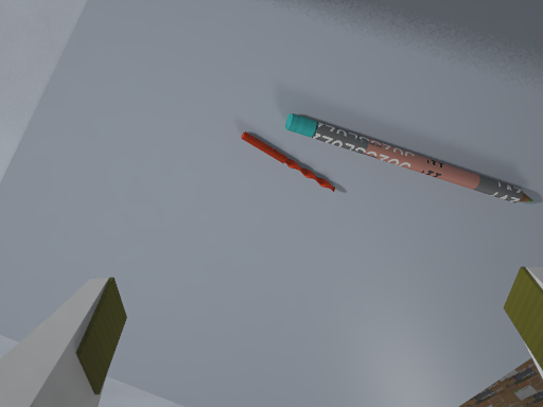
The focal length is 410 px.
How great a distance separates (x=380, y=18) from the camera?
17.4 centimetres

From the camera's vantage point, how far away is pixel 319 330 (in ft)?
0.875

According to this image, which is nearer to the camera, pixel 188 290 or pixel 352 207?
pixel 352 207

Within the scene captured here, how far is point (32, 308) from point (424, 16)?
0.867 feet

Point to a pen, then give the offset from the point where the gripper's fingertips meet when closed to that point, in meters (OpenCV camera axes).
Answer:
[403, 158], offset (0.053, -0.044, 0.097)

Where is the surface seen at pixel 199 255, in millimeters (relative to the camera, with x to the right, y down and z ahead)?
(-41, 30, 233)

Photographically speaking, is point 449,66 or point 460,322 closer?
point 449,66

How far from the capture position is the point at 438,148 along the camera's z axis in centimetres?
20.6

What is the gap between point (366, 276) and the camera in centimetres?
24.5

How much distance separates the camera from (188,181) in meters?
0.209

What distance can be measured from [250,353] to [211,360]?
0.027 m

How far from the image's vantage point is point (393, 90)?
190mm

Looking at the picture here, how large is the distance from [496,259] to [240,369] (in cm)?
18.0

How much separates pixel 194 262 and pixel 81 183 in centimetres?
7.3

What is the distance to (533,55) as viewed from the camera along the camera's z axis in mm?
185

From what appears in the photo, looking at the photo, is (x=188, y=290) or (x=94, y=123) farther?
(x=188, y=290)

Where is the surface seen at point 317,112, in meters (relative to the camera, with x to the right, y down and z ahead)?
(0.022, -0.043, 0.194)

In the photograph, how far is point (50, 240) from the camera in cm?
22.3
